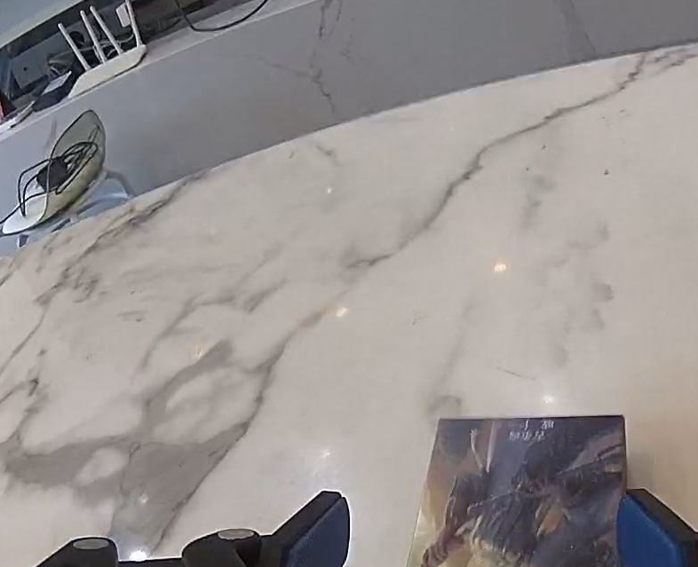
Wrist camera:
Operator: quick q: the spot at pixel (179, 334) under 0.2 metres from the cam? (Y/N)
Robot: N
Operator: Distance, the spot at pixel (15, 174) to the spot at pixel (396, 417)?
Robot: roughly 155.7 centimetres
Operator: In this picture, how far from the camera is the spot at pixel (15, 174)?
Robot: roughly 149.3 centimetres
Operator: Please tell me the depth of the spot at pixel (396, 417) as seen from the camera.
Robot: roughly 23.5 centimetres
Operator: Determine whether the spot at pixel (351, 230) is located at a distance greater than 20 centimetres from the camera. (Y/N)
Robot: Y
